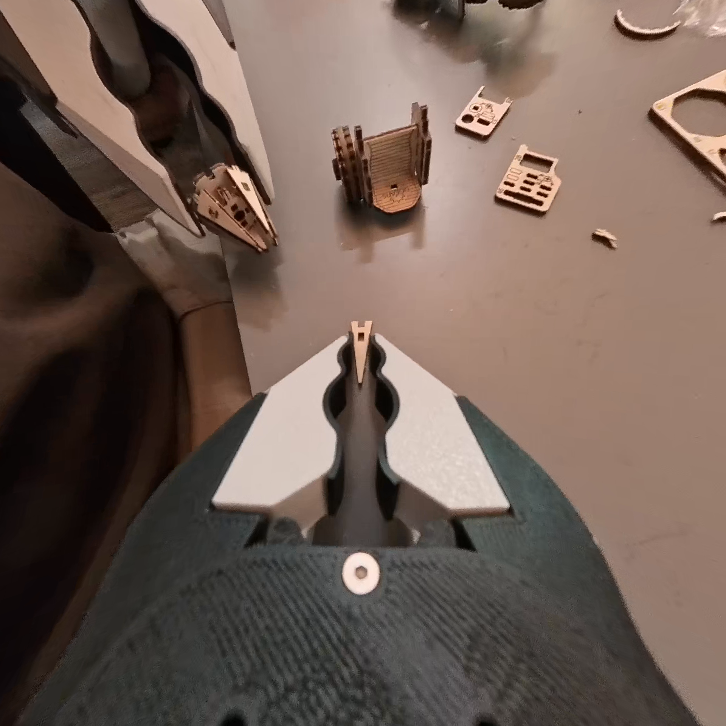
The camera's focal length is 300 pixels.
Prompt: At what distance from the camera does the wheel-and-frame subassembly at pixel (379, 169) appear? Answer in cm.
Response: 16.2 cm

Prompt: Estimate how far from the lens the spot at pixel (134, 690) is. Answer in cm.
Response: 3.9 cm

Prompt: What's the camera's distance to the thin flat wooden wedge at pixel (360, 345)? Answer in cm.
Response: 15.6 cm

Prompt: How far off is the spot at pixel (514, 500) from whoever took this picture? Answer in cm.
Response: 6.5 cm

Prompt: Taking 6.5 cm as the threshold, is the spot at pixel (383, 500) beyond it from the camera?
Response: yes

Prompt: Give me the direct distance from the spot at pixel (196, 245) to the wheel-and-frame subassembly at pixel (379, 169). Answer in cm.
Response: 20.6 cm

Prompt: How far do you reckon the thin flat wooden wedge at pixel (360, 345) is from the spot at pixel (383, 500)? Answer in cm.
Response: 8.6 cm

